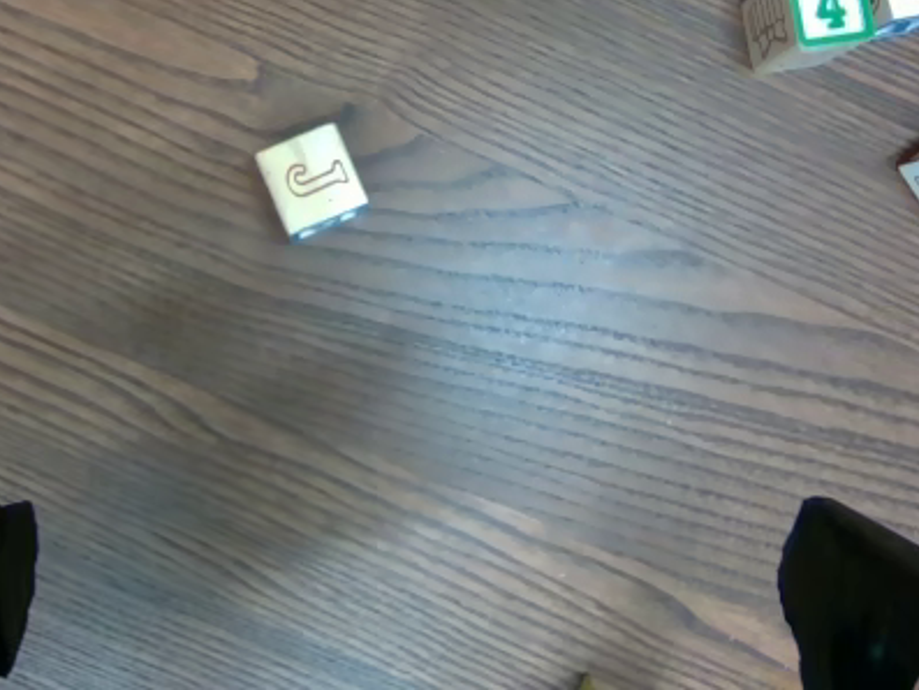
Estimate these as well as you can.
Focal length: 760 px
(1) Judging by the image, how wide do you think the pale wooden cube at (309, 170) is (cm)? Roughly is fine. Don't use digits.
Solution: three centimetres
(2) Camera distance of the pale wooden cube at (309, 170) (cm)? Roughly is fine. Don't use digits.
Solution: twenty-six centimetres
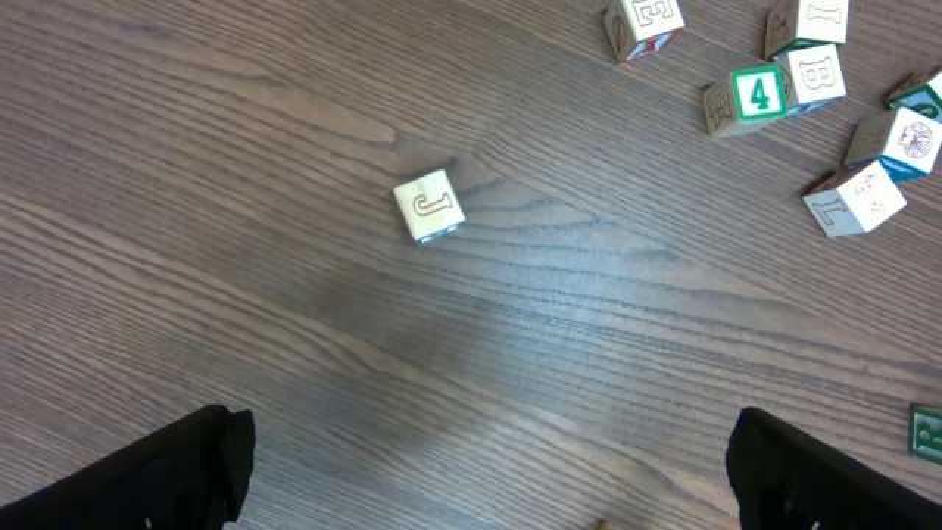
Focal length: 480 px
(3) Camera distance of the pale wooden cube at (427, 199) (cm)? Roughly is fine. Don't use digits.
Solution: twenty-six centimetres
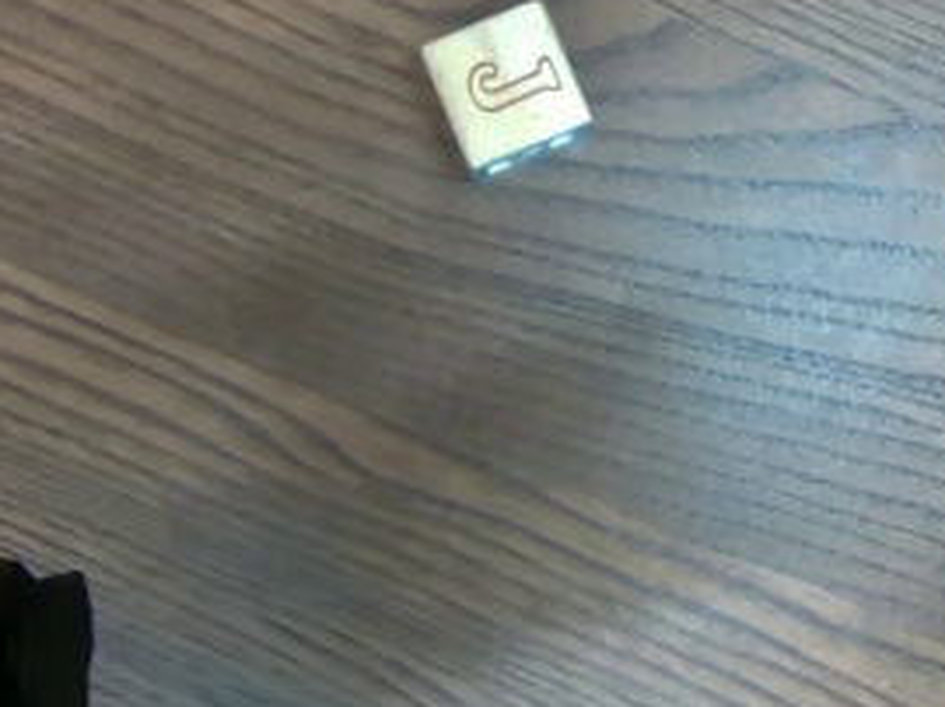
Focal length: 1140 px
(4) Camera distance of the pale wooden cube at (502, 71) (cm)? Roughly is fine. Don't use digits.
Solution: twenty-six centimetres
